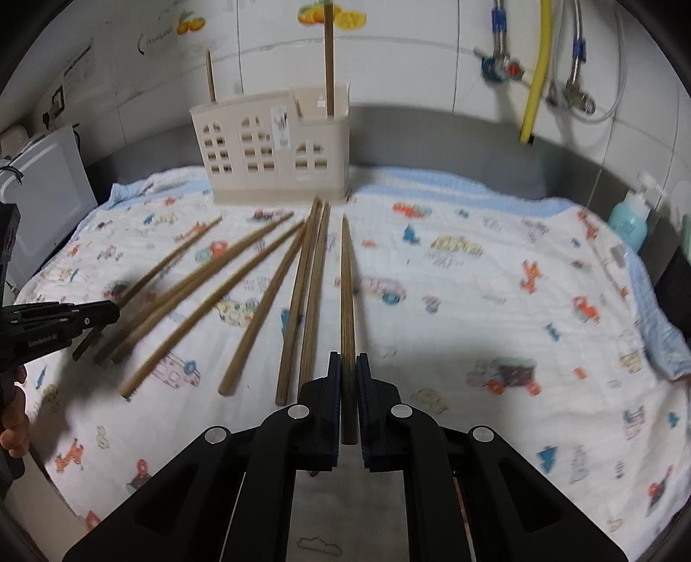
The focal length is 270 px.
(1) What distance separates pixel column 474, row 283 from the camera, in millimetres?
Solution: 211 mm
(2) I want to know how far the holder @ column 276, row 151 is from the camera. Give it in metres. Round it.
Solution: 0.26 m
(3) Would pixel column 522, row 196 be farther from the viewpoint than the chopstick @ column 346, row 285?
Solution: yes
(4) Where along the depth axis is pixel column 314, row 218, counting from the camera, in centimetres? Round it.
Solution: 27 cm
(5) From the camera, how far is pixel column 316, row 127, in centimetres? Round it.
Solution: 24 cm
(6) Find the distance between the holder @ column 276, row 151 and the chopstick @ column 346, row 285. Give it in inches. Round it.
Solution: 7 in
